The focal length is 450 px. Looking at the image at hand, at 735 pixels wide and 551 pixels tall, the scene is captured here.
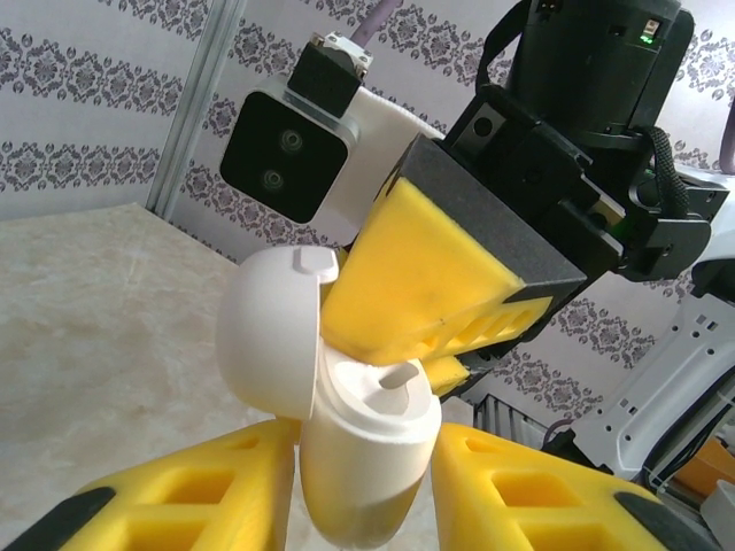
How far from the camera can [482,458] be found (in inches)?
2.86

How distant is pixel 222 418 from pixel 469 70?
0.61 m

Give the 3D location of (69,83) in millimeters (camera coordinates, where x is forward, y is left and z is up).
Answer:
(597, 388, 262)

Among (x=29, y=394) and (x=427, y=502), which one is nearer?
(x=29, y=394)

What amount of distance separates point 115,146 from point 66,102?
0.398 ft

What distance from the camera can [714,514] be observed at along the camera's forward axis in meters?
0.75

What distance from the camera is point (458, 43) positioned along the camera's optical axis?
69.8 centimetres

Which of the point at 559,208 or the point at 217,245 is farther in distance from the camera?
the point at 217,245

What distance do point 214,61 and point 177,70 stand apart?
6.6 centimetres

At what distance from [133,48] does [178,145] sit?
201 mm

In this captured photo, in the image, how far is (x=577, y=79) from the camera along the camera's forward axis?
0.585 ft

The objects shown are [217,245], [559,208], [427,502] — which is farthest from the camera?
[217,245]

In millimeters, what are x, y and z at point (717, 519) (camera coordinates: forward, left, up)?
(738, -588, -396)

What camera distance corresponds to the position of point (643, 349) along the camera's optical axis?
2.433 feet

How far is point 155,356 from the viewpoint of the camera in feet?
1.68

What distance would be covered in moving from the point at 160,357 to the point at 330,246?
39.6 centimetres

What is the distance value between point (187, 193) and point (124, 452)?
603 mm

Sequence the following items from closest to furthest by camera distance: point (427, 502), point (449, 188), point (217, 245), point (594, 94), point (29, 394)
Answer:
point (449, 188), point (594, 94), point (29, 394), point (427, 502), point (217, 245)

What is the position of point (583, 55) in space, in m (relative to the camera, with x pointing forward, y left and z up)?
(0.174, -0.087, 0.087)

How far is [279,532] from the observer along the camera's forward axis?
0.240ft

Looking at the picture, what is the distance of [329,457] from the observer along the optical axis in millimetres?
74

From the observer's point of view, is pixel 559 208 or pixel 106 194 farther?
pixel 106 194

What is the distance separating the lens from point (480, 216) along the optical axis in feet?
0.33
